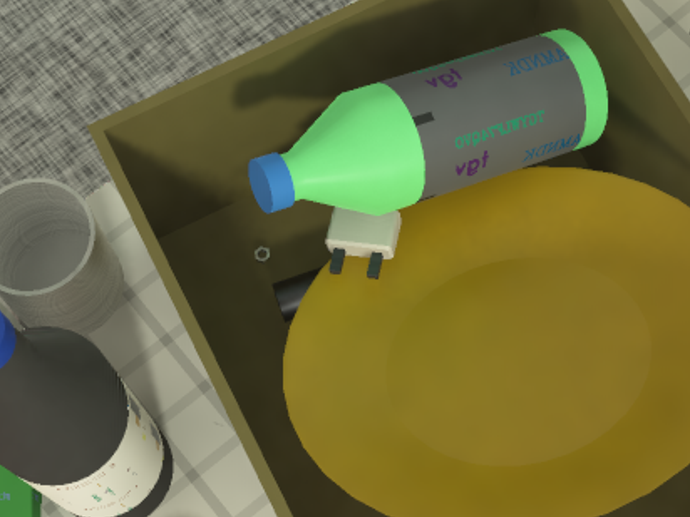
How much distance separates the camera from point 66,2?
1905mm

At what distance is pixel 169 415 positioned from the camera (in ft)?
2.700

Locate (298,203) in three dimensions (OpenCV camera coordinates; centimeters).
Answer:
(-3.1, -3.7, 86.9)

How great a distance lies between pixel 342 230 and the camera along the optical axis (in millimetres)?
724

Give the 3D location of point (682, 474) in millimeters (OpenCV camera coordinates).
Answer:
(212, 136, 797)

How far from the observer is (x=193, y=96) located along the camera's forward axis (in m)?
0.721

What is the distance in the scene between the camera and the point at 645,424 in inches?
24.45

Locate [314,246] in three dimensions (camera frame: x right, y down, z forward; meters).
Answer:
(-0.021, -0.008, 0.858)

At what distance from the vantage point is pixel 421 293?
2.372 ft

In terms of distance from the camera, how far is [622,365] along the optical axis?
65.4 centimetres

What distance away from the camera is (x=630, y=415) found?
2.069 feet

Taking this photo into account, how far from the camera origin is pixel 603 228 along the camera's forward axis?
712 millimetres
